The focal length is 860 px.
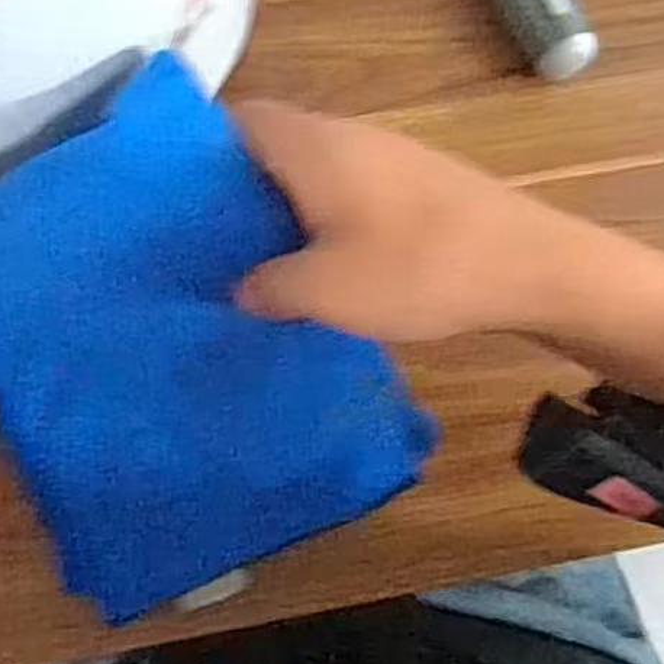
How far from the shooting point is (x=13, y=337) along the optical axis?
345mm

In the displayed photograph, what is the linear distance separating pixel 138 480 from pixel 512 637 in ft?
0.800

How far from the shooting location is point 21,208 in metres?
0.325

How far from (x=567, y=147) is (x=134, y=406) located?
0.785 ft

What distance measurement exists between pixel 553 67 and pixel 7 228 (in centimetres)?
25.9

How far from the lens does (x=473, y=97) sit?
42.5cm

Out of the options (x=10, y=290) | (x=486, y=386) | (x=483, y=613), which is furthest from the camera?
(x=483, y=613)

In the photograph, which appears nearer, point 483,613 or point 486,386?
point 486,386

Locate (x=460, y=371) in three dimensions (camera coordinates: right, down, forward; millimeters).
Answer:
(57, 18, 392)

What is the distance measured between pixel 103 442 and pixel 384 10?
0.246 metres

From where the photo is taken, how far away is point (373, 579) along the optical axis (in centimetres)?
38.9

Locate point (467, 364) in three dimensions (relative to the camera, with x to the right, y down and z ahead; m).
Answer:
(0.060, 0.015, 0.391)

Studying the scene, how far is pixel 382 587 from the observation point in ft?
1.279

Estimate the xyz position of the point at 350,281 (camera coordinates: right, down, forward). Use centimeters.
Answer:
(0.5, -1.5, 26.9)

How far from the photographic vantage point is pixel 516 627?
0.485 m

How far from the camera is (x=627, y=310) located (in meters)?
0.257

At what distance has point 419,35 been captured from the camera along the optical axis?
427mm

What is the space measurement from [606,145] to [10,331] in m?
0.288

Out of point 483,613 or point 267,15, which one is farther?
point 483,613

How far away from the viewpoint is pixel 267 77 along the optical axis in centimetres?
41.1

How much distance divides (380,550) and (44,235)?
19.9cm

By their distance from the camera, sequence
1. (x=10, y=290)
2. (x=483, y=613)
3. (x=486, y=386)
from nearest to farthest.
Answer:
(x=10, y=290) → (x=486, y=386) → (x=483, y=613)
